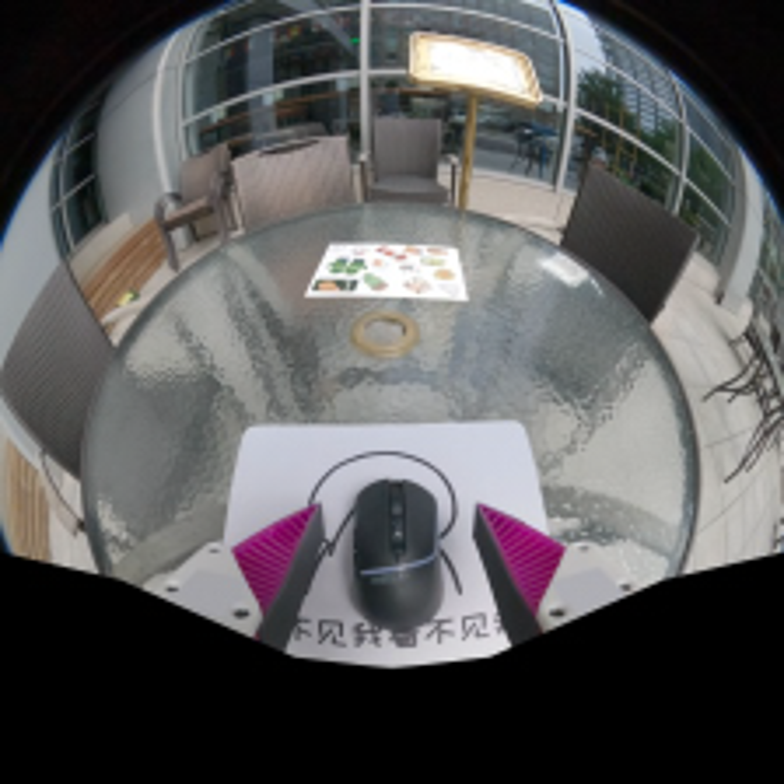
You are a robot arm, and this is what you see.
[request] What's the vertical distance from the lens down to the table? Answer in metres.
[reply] 0.24m.
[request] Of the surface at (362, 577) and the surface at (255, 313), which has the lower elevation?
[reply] The surface at (255, 313).
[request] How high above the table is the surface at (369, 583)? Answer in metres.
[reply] 0.04m.
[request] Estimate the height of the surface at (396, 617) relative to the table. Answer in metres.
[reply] 0.03m.
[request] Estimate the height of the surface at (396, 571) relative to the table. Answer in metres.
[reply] 0.04m.
